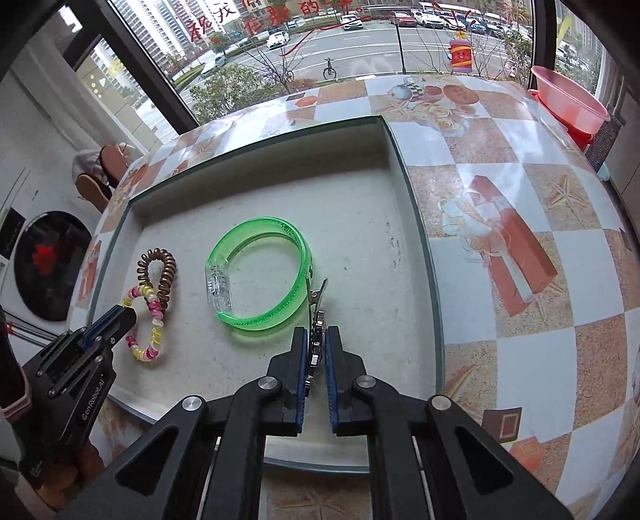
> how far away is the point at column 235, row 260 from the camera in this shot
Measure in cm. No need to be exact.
It's 17 centimeters away.
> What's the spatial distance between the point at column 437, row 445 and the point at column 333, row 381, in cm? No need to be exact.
My estimate is 4 centimeters.
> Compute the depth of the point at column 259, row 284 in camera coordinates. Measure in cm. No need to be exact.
Maybe 16 centimeters.
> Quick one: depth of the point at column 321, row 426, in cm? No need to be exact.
I'd estimate 11 centimeters.
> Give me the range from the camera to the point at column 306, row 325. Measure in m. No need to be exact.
The camera is 0.14 meters from the point at column 306, row 325.
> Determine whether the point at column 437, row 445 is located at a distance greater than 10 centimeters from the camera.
No.
